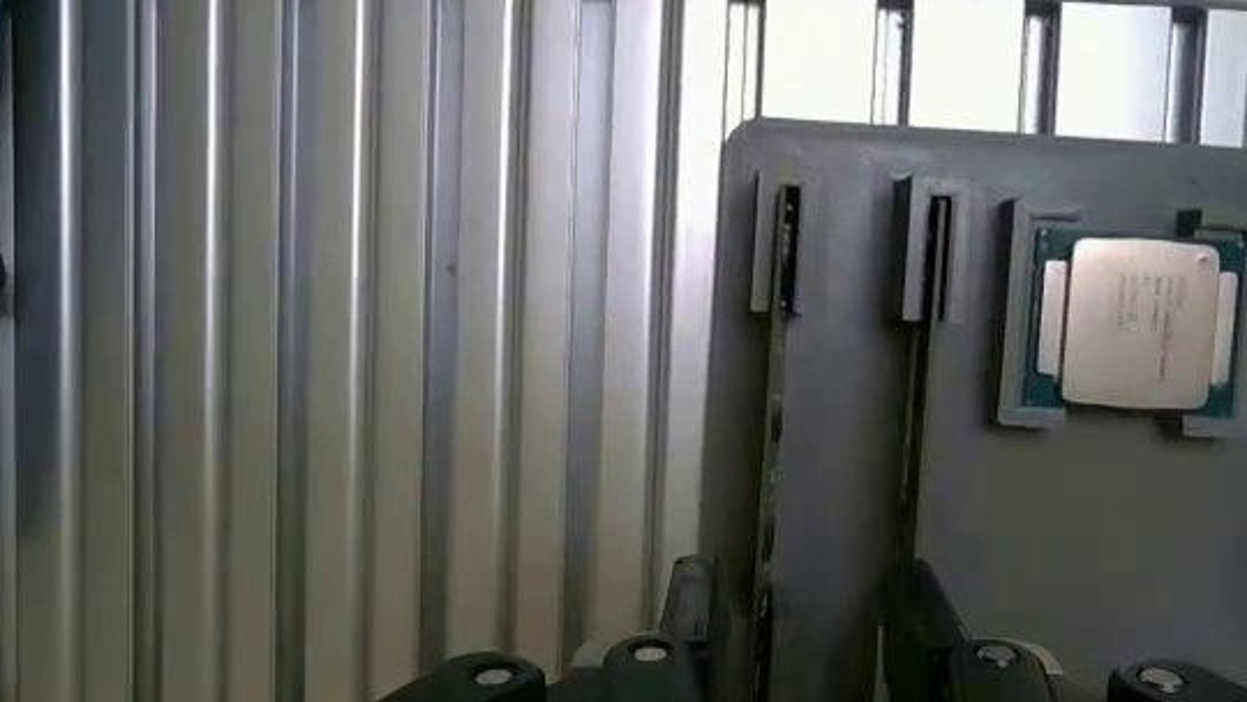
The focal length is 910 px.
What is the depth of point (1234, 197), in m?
0.238
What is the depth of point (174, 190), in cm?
24.6
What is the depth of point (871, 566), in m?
0.243
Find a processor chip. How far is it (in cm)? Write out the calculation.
Position in the image: (1141, 296)
Edges: (1137, 409), (1147, 241)
Apparent size = sqrt((1147 - 1137)^2 + (409 - 241)^2) = 168 px
Physical size: about 4.2 cm
Depth = focal length * physical size / apparent size = 910 * 4.2 / 168 = 22.8 cm
